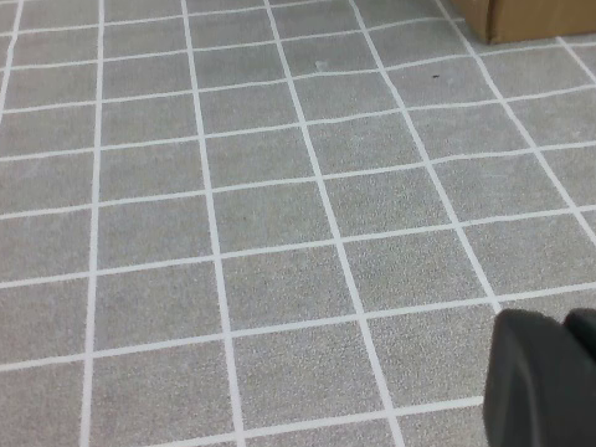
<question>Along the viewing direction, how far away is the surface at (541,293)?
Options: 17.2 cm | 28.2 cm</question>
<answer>28.2 cm</answer>
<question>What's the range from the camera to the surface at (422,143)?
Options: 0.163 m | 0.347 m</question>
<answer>0.347 m</answer>
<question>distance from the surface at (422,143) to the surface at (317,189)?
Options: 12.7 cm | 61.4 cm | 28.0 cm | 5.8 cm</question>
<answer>5.8 cm</answer>
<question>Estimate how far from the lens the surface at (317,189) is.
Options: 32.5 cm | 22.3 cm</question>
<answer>32.5 cm</answer>
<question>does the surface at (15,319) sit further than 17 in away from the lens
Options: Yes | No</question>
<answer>No</answer>
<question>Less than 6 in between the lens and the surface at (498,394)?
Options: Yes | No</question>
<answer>Yes</answer>
